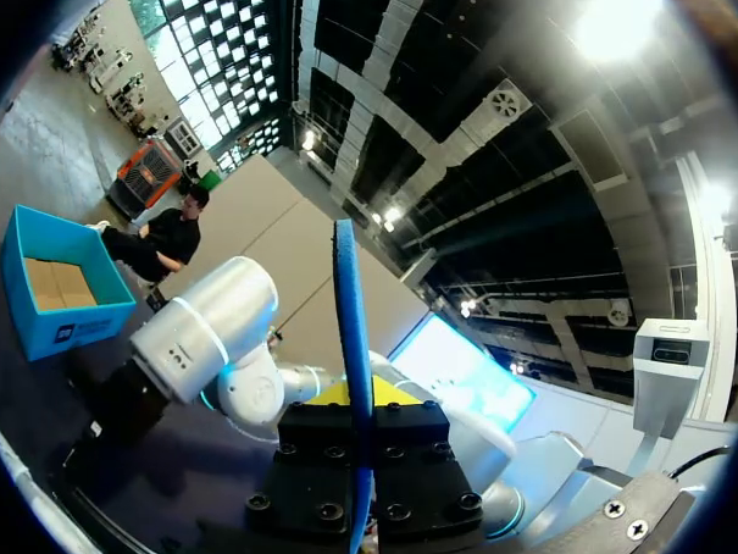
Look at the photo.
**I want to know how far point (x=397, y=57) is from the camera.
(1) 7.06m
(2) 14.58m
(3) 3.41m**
3

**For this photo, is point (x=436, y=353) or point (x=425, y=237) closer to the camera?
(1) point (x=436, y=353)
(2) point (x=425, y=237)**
1

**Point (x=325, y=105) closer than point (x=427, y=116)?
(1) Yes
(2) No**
2

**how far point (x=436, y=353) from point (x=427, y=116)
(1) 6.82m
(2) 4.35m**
2

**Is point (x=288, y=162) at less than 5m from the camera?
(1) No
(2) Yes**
1

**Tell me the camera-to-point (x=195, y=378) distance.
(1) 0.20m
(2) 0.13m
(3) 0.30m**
1

